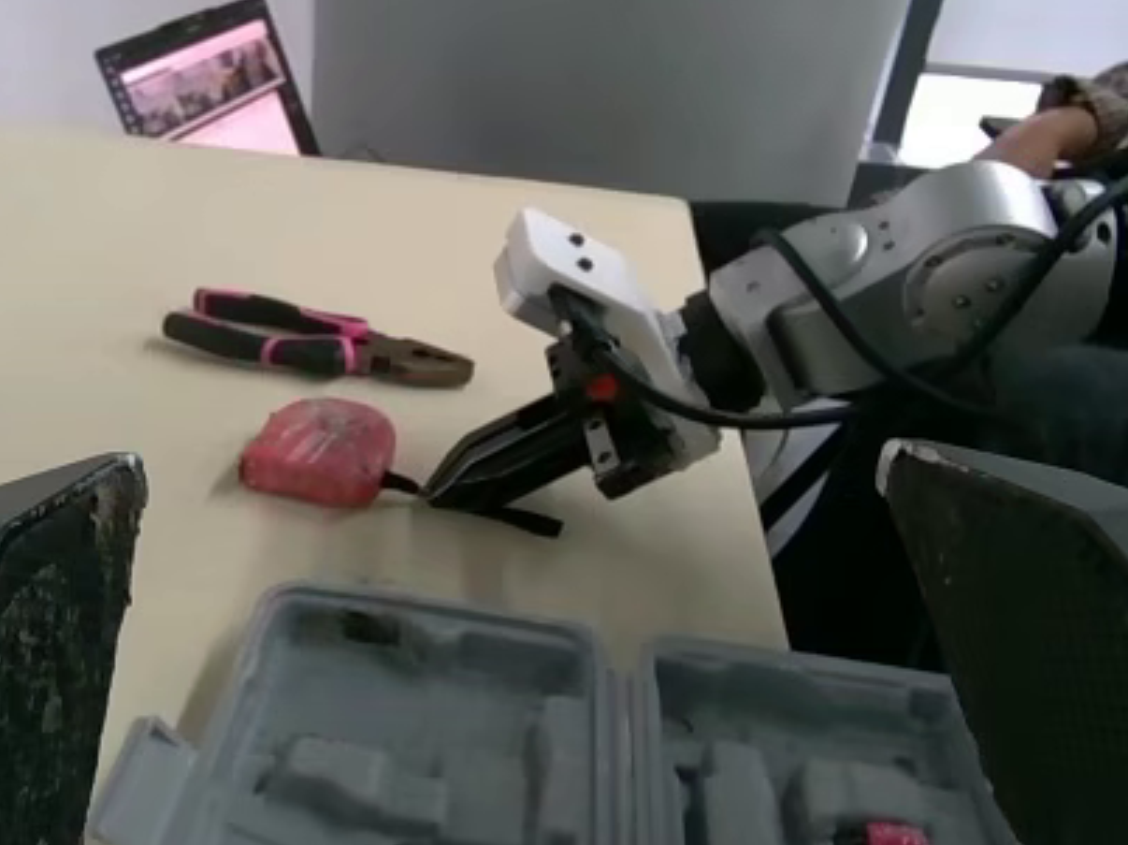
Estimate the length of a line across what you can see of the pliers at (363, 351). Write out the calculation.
Physical size ~ 14.7 cm
Edge pixels: (171, 313), (471, 373)
Apparent size = sqrt((471 - 171)**2 + (373 - 313)**2) = 306 px
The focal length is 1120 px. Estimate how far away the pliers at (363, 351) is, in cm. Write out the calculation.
Distance from the camera = focal length * physical size / apparent size = 1120 * 14.7 / 306 = 53.8 cm
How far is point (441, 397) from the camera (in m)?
0.51
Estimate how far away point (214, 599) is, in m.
0.39
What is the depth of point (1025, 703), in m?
0.08
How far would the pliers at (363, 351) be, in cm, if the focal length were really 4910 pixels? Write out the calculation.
Distance from the camera = focal length * physical size / apparent size = 4910 * 14.7 / 306 = 235.9 cm
